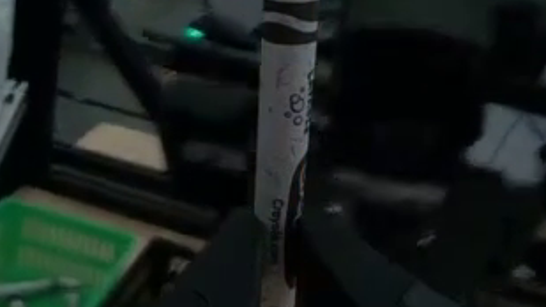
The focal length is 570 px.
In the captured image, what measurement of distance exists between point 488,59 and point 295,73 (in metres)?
0.127

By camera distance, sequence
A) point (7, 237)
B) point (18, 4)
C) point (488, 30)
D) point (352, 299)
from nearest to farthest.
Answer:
point (352, 299) < point (488, 30) < point (7, 237) < point (18, 4)

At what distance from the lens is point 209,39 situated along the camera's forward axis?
0.935m

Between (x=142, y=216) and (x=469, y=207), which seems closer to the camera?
(x=469, y=207)

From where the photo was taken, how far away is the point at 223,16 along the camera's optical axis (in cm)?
99.0

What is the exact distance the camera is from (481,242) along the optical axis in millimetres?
197

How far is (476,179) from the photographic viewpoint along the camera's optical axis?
201 millimetres

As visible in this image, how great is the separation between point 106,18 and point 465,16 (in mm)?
377

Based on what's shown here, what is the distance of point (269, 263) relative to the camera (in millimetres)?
102

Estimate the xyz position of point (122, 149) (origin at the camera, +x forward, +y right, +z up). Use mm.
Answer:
(663, -178, 5)

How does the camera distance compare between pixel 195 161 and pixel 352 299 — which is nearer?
pixel 352 299

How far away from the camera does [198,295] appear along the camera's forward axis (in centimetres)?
7.0

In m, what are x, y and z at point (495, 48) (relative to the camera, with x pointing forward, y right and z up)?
(0.196, 0.073, 0.035)

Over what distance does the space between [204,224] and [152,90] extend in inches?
5.37

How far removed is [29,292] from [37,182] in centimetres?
16.4

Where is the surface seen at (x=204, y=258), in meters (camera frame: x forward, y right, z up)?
(0.083, -0.010, -0.015)

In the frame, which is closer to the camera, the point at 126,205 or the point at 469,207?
the point at 469,207

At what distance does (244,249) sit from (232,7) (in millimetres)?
1033

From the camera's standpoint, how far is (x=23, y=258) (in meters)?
0.446

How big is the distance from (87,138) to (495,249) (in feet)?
1.807

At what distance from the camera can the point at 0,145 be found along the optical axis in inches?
19.55

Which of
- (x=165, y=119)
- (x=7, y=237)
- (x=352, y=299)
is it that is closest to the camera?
(x=352, y=299)

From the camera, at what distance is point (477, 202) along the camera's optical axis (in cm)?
19.7
